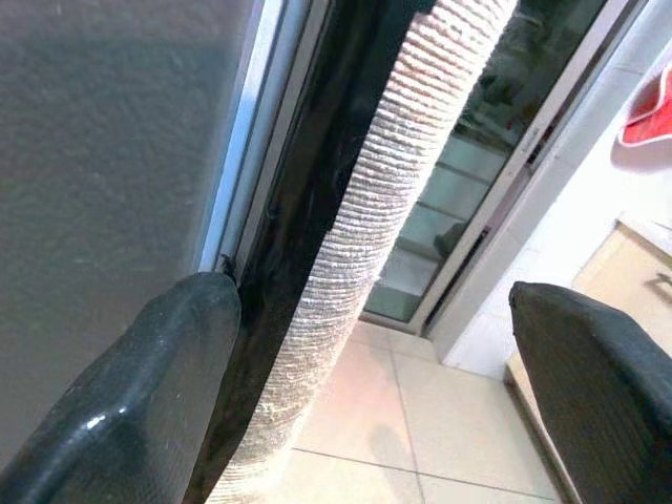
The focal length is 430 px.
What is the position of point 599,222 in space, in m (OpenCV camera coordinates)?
(0.662, -0.088, 1.081)

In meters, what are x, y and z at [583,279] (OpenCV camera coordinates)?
(0.659, 0.064, 1.149)

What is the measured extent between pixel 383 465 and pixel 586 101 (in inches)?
39.16

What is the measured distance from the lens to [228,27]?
7.6cm

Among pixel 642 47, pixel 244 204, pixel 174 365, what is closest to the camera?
pixel 174 365

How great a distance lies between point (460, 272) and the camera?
4.361 ft

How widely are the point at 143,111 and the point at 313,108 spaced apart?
0.033m

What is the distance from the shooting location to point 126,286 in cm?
10.1

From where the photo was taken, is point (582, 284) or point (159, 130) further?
point (582, 284)

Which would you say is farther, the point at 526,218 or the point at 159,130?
the point at 526,218

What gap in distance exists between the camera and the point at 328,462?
96.6 cm

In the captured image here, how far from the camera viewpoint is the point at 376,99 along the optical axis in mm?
72

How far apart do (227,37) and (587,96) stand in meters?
1.158

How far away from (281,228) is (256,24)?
38 millimetres

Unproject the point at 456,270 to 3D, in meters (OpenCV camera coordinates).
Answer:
(0.353, 0.044, 1.299)

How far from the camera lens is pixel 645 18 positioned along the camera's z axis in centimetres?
92.2

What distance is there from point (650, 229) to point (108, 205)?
1.236 m

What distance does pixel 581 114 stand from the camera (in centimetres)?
101.7

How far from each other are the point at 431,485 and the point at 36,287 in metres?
1.092

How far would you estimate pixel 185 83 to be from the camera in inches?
3.12

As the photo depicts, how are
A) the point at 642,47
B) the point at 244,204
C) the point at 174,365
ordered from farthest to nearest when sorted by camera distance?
1. the point at 642,47
2. the point at 244,204
3. the point at 174,365

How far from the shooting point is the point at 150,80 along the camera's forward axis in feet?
0.250
